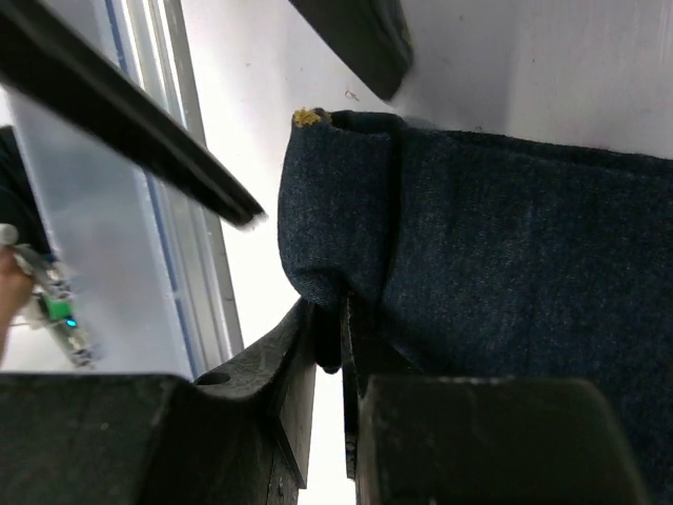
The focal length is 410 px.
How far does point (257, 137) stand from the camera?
18.6cm

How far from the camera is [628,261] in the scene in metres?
0.089

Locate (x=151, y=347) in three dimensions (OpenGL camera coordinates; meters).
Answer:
(-0.187, -0.094, -0.398)

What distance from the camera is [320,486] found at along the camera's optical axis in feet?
0.774

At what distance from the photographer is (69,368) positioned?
0.792 meters

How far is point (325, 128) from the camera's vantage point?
4.49 inches

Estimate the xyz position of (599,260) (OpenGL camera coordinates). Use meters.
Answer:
(0.057, -0.002, -0.092)

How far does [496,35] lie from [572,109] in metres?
0.027

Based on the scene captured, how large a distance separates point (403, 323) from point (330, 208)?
0.041 metres

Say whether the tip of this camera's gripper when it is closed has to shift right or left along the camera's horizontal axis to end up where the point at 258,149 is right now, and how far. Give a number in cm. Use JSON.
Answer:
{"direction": "left", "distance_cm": 3.4}

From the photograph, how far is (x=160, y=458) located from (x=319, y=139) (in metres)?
0.094

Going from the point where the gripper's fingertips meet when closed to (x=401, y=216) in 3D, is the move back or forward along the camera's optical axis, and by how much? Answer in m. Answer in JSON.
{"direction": "back", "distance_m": 0.028}

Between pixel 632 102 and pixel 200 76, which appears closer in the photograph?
pixel 632 102

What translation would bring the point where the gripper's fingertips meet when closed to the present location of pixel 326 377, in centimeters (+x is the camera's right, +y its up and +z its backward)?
(-0.4, -4.2, -4.9)

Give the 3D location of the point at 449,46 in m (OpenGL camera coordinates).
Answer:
(0.028, 0.055, -0.112)

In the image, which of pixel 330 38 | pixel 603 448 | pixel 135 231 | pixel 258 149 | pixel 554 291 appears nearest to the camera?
pixel 603 448

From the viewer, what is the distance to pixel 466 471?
0.030m

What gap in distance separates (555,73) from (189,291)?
0.847 feet

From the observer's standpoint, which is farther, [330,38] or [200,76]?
[200,76]

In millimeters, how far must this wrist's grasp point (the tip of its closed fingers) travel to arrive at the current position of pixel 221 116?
114

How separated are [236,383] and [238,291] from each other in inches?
6.87

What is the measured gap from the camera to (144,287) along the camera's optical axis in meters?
0.360

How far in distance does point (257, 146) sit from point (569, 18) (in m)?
0.132

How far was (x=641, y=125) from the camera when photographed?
0.285 feet

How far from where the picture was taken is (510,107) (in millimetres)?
105

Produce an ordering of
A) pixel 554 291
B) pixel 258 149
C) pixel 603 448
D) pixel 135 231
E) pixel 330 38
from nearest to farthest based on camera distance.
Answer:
pixel 603 448
pixel 330 38
pixel 554 291
pixel 258 149
pixel 135 231
